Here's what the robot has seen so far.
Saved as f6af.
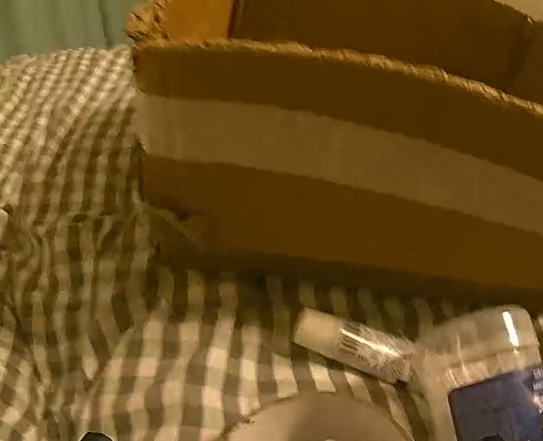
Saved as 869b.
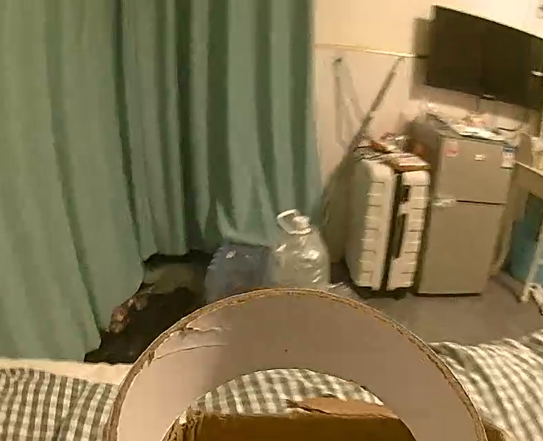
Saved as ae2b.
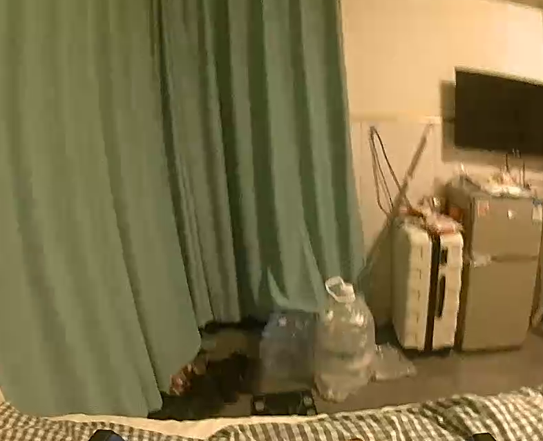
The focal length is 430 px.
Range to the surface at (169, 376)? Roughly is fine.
1.79 m
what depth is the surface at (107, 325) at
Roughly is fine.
1.36 m
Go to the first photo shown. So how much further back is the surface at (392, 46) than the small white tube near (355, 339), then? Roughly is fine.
0.16 m
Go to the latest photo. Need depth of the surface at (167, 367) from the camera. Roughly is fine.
1.78 m
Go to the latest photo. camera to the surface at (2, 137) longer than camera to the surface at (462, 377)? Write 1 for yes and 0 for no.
0
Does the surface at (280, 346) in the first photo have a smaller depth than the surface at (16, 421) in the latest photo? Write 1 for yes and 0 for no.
1
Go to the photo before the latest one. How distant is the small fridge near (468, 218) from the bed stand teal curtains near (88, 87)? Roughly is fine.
1.51 m
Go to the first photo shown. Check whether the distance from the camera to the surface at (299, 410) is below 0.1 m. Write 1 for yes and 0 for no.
0
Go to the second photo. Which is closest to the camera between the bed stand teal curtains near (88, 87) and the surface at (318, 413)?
The surface at (318, 413)
